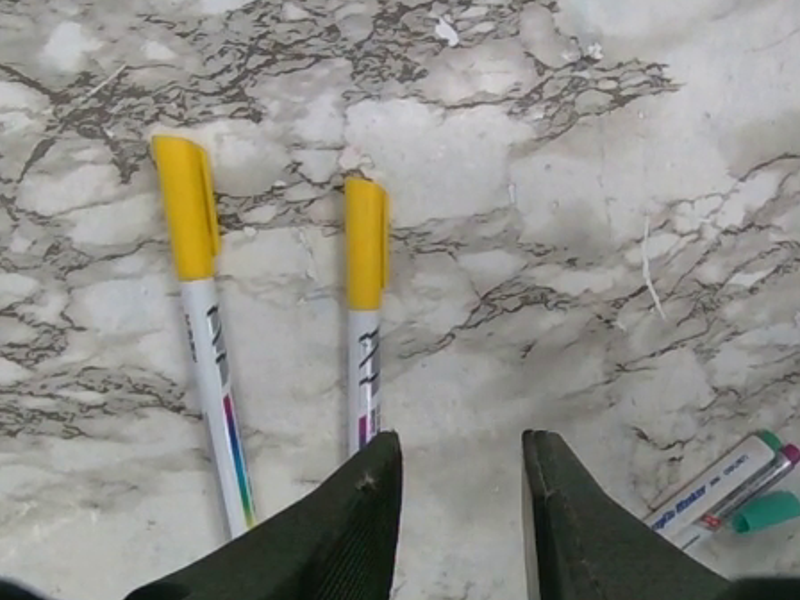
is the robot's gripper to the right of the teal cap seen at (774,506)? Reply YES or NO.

NO.

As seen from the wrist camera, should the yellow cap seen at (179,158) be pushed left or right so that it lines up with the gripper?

right

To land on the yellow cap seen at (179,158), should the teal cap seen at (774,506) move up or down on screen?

up

